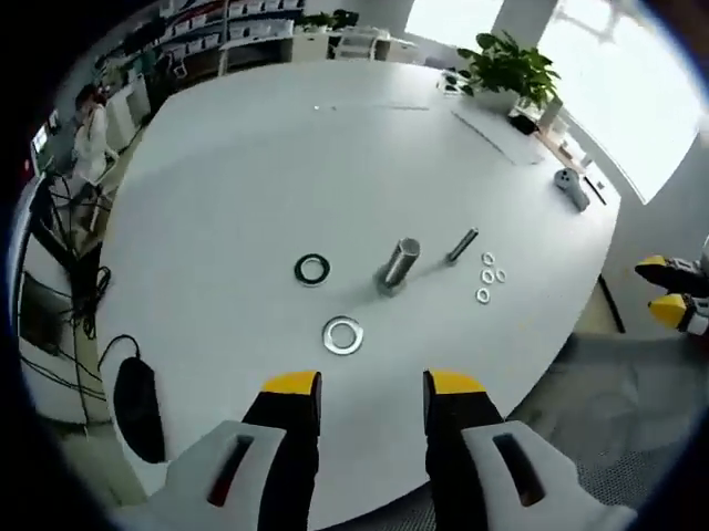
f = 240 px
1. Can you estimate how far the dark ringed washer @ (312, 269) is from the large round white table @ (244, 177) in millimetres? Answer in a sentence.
It comes to 193 mm.
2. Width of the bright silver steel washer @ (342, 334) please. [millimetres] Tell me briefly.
About 38 mm.
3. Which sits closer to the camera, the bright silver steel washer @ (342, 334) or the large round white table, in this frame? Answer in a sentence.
I'd say the bright silver steel washer.
